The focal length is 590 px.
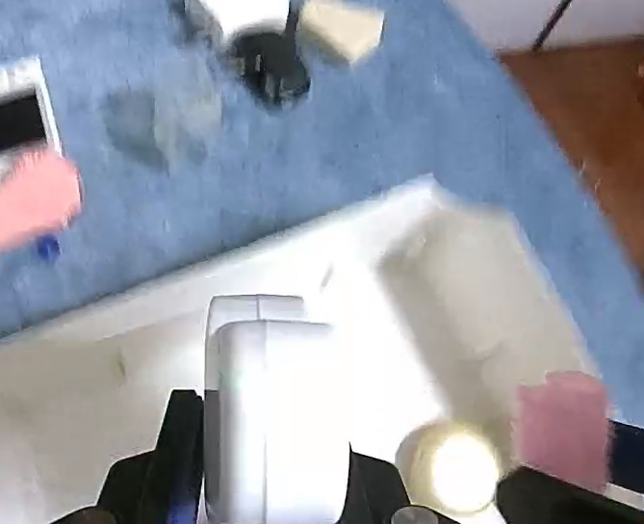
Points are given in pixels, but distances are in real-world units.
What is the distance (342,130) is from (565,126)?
4.118ft

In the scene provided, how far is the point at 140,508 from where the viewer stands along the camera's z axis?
82 millimetres

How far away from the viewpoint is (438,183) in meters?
0.384

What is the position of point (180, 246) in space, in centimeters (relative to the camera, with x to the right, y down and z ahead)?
(-7.8, -0.9, 32.3)

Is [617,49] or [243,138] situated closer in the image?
[243,138]

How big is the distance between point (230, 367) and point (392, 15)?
0.420 m

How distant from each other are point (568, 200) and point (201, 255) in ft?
0.870

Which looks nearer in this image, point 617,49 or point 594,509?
point 594,509

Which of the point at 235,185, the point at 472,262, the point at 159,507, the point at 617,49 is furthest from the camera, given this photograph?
the point at 617,49

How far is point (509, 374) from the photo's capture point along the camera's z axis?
0.304 meters

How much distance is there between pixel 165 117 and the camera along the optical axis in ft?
1.162

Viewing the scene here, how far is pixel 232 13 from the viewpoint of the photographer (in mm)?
370

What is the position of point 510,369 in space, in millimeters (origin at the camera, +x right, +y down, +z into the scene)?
(101, 57, 302)

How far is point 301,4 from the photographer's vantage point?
428 mm

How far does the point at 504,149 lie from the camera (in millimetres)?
412

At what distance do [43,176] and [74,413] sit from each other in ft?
0.415

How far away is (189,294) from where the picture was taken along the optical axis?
23.8 centimetres

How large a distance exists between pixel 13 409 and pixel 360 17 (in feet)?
1.118

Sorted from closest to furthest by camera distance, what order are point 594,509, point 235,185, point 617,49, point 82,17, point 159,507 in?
point 159,507
point 594,509
point 235,185
point 82,17
point 617,49

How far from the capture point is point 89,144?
33.5 cm

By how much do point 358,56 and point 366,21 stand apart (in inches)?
1.17

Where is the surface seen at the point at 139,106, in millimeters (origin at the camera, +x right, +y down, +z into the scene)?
(-115, -99, 355)
